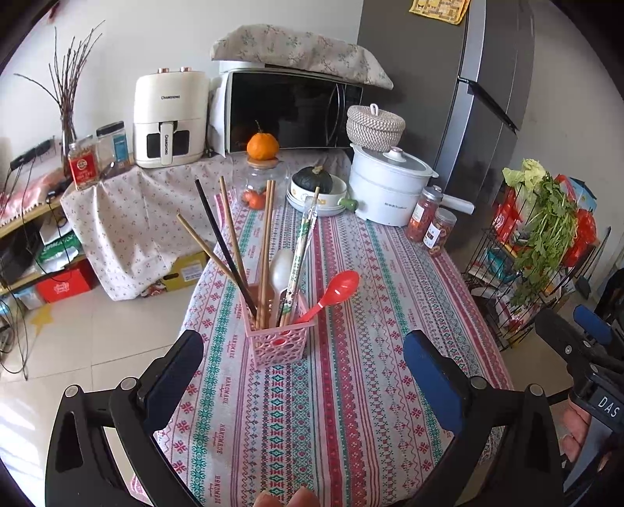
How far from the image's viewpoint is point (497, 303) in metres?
0.523

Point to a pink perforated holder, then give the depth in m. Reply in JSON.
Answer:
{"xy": [279, 344], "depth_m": 0.282}

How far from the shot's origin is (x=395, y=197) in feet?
1.863

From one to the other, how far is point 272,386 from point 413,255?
45.8cm

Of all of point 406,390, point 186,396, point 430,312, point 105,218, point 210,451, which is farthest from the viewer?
point 105,218

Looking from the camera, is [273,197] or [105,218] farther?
[105,218]

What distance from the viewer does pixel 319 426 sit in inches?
10.05

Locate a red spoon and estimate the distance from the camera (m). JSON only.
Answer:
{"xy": [335, 291], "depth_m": 0.250}

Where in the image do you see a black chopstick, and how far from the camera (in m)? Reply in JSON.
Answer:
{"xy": [224, 245], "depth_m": 0.231}

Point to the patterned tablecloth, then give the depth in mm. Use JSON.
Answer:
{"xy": [351, 390], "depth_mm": 300}

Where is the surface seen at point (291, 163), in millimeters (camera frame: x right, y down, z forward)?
(-46, -346, 776)

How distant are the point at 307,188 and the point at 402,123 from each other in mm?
333

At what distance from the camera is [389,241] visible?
1.946 feet

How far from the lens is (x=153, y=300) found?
717 millimetres

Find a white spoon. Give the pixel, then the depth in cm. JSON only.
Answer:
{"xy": [281, 268], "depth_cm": 29.2}

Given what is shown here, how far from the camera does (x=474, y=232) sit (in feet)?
4.157

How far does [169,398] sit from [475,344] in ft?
1.632

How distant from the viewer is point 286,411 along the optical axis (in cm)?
26.8

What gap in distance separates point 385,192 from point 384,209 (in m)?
0.050

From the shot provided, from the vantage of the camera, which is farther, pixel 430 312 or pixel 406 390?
pixel 430 312

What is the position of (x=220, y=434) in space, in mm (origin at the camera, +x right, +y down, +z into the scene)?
(-104, 211, 226)

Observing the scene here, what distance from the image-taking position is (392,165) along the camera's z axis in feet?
1.704
